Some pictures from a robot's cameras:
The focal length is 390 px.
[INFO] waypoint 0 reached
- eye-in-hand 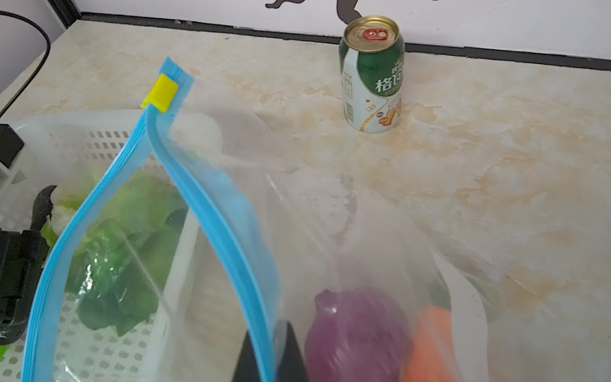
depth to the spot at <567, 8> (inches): 18.2
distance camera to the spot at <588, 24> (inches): 18.5
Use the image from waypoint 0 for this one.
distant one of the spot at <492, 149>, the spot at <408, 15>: spot at <408, 15>
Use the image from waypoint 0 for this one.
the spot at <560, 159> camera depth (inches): 16.1
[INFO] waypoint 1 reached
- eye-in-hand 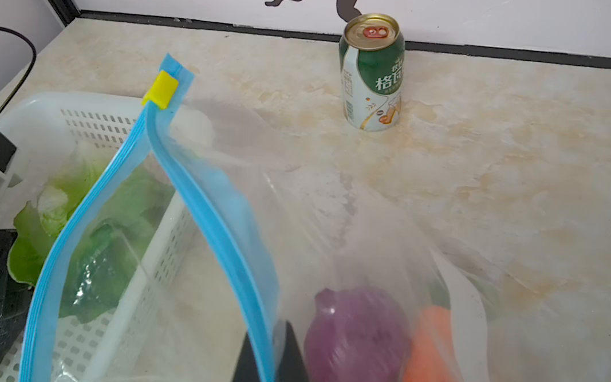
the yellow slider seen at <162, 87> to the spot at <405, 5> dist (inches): 18.7
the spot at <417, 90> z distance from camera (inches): 18.7
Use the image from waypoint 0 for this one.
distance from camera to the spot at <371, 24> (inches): 15.0
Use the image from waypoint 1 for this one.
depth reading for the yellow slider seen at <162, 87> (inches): 5.3
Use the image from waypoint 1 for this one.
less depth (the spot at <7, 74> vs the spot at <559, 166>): spot at <559, 166>
